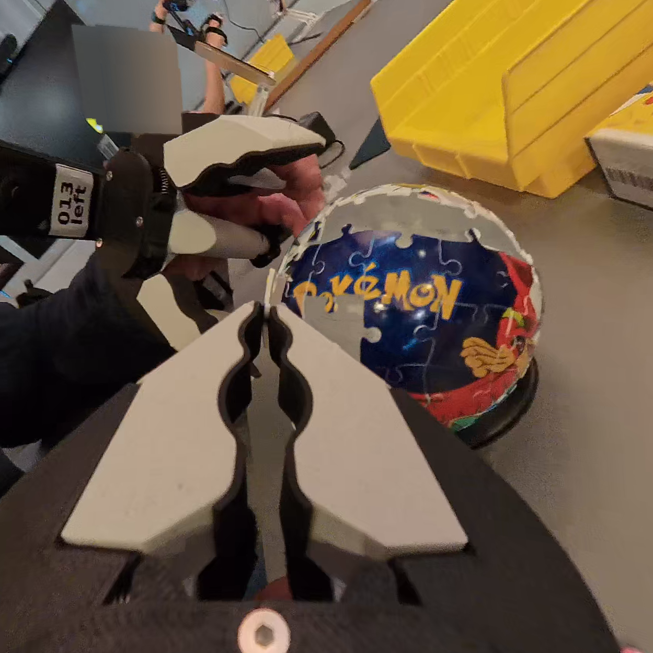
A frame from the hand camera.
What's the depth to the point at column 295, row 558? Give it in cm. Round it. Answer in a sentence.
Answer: From the viewpoint of this photo, the point at column 295, row 558 is 24 cm away.
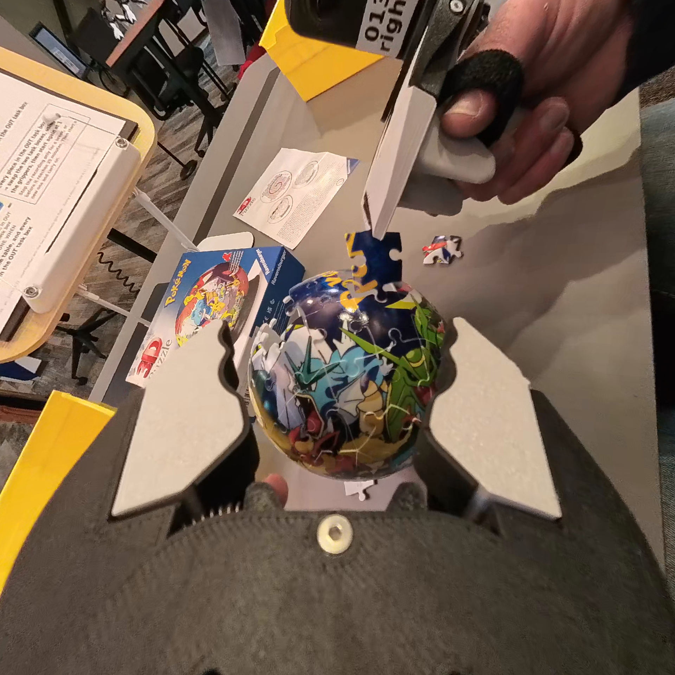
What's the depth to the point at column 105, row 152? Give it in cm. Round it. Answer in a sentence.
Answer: From the viewpoint of this photo, the point at column 105, row 152 is 33 cm away.
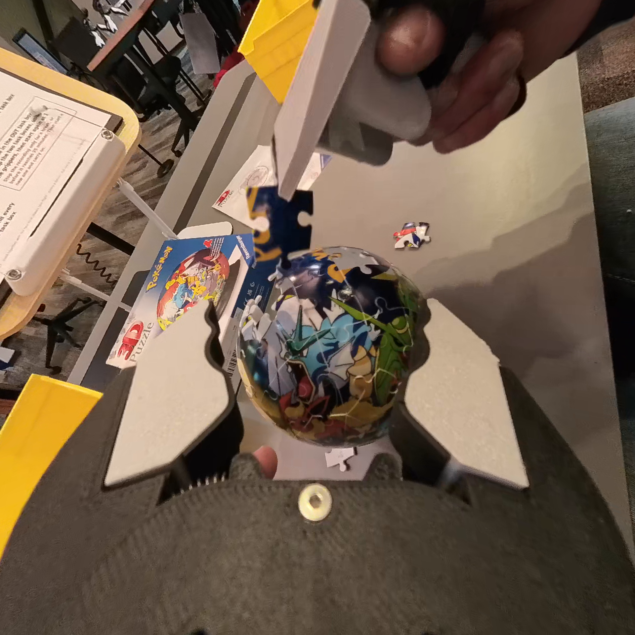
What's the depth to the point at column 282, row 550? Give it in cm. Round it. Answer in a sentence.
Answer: From the viewpoint of this photo, the point at column 282, row 550 is 4 cm away.
